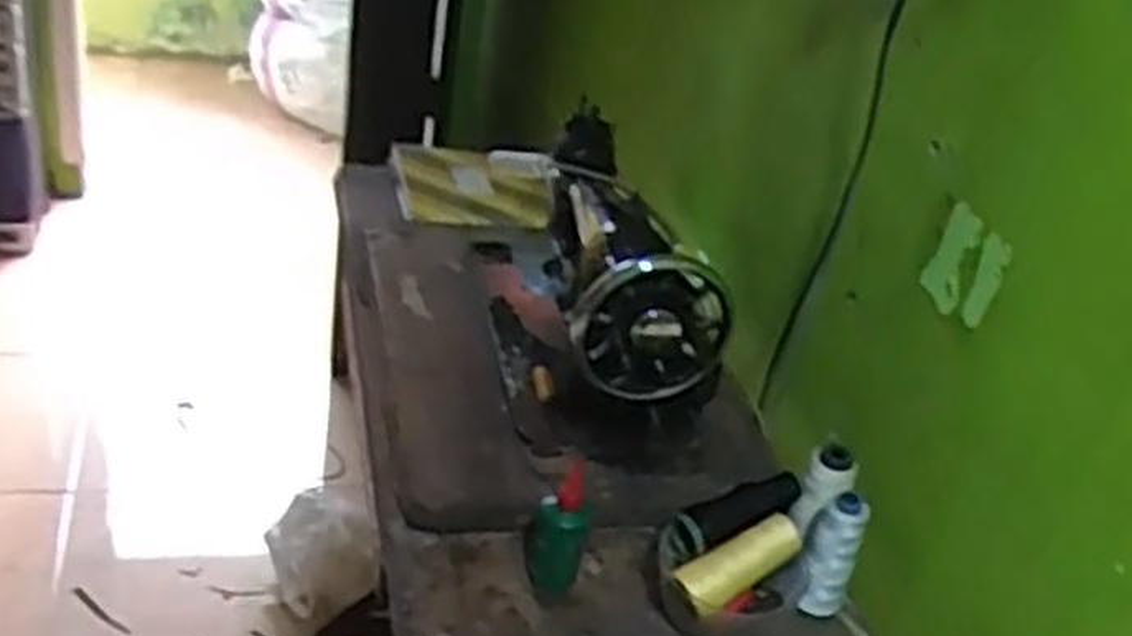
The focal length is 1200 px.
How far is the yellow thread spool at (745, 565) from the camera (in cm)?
97.8
